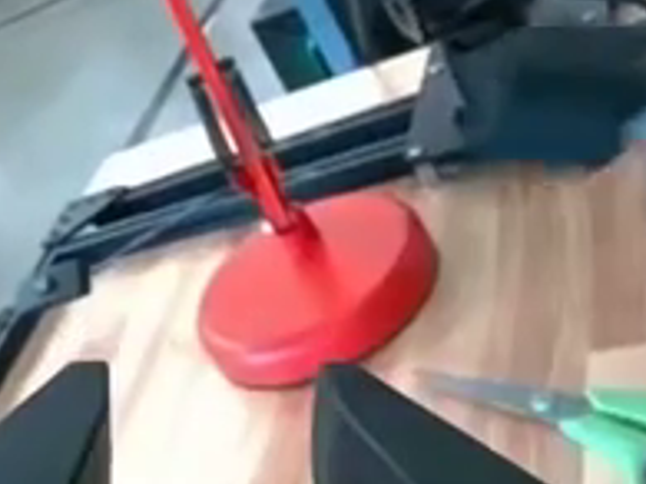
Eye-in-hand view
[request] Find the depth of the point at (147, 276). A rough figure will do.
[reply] about 79 centimeters
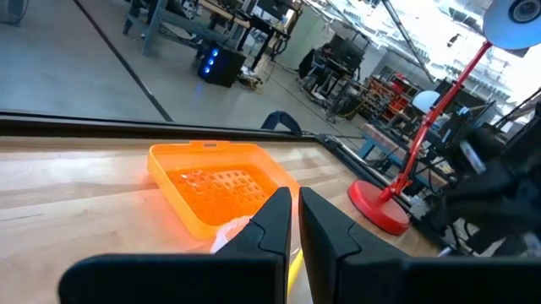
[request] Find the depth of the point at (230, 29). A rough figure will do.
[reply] about 364 centimeters
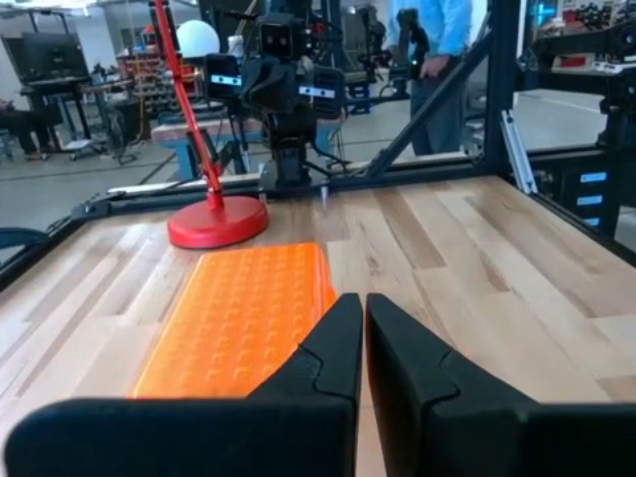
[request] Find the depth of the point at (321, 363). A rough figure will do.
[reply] about 7 centimeters
